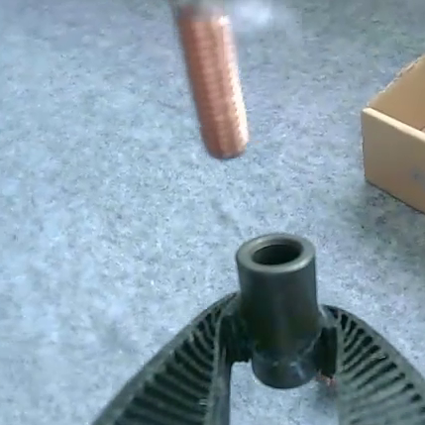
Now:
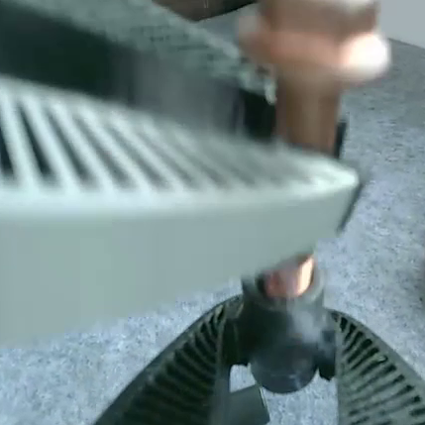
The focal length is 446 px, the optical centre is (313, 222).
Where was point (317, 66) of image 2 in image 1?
moved
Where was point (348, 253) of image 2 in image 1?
[282, 190]
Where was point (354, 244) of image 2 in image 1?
[288, 179]
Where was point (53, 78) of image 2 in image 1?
out of view
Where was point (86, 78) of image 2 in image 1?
out of view
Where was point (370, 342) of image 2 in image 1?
on the gripper
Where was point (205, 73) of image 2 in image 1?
out of view
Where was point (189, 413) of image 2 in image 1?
on the gripper
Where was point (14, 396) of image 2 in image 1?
out of view
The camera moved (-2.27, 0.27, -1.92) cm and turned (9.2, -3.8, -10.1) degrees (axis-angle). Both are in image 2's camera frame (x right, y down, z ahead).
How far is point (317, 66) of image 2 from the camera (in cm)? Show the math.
Same point in image 1: it moved, so can't triangulate
Estimated depth: about 6.8 cm
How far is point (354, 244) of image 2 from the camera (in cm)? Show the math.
Same point in image 1: (288, 179)
Lens distortion: small
With the camera's turn undone = (288, 179) rotated by (-9.2, 3.8, 10.1) degrees = (319, 249)
Shift in x = 319 - 354 = -35 px
Pixels from centre = 319 - 313 = 6 px
Depth = (focal length * move right - pixels from centre * move ahead) / shift = (446 * (-2.27) - 6 * (-1.92)) / (-35) = (-1012.42 - (-11.52)) / (-35) = -1000.9 / (-35) = 28.6 cm
